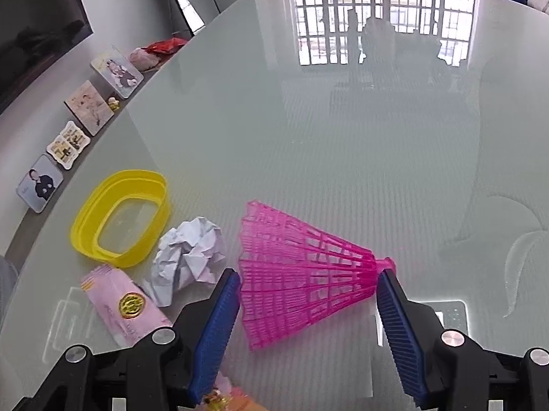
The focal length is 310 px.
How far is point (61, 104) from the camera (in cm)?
88.8
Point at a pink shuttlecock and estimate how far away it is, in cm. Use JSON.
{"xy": [302, 273], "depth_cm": 14.2}
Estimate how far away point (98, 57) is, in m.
1.015
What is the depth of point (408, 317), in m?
0.087
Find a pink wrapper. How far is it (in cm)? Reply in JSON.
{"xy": [123, 307], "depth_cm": 13.0}
